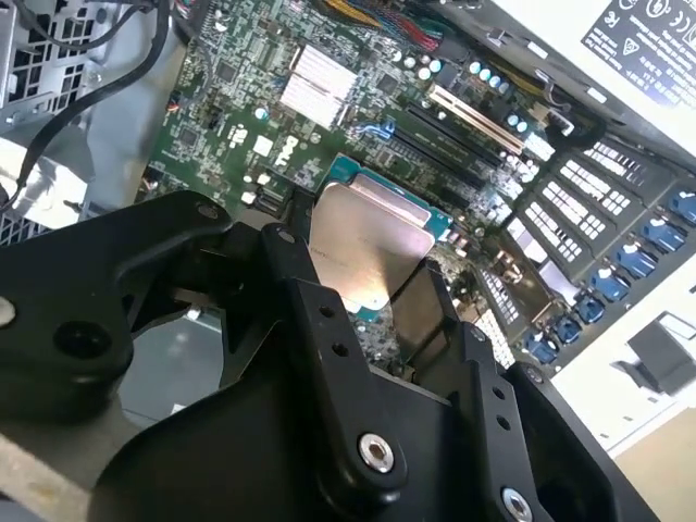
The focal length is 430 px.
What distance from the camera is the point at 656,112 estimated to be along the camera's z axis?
186mm

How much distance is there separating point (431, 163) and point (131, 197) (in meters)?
0.261

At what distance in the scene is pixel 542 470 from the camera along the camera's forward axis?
0.097 m

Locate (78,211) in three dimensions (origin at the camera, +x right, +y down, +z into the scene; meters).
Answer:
(-0.175, -0.032, 0.278)

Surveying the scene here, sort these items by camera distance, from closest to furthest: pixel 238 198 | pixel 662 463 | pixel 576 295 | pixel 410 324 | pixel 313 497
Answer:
1. pixel 313 497
2. pixel 410 324
3. pixel 576 295
4. pixel 238 198
5. pixel 662 463

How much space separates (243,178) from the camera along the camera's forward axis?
35.5cm

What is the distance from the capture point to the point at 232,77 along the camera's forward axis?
1.033 ft

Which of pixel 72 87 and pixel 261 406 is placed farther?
pixel 72 87

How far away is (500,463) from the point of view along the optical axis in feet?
0.238

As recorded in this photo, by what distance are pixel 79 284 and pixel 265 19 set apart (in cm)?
28.4

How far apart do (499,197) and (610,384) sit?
319 mm

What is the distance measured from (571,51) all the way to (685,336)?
42.8cm

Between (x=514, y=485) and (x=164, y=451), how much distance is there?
2.15 inches

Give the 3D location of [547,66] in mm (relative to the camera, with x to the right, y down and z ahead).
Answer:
(107, -103, 227)

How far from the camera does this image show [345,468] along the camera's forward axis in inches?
2.29

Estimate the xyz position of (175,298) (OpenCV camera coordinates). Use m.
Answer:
(-0.040, 0.009, 0.100)

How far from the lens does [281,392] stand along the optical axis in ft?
0.245

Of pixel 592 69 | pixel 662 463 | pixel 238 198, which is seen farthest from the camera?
pixel 662 463

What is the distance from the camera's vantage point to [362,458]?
0.199 feet

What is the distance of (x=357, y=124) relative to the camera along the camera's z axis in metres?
0.330

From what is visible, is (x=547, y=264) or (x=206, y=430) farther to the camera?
(x=547, y=264)

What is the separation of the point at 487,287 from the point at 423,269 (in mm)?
233

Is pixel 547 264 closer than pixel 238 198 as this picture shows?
Yes
